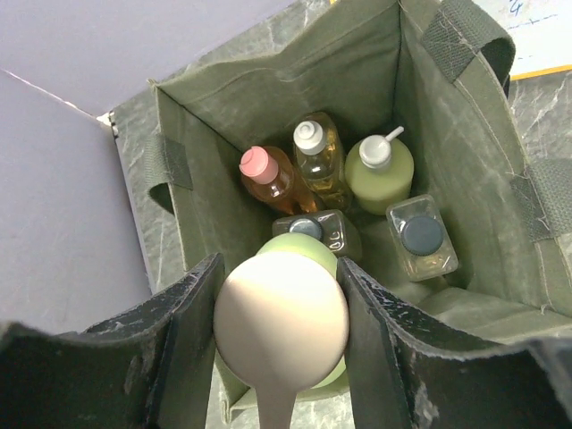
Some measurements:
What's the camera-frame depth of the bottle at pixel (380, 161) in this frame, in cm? around 34 centimeters
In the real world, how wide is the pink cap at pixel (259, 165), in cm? around 4 centimeters
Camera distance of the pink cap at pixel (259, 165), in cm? around 34 centimeters
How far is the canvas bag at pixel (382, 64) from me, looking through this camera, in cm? around 32 centimeters
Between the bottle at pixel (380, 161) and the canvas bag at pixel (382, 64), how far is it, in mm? around 88 millimeters
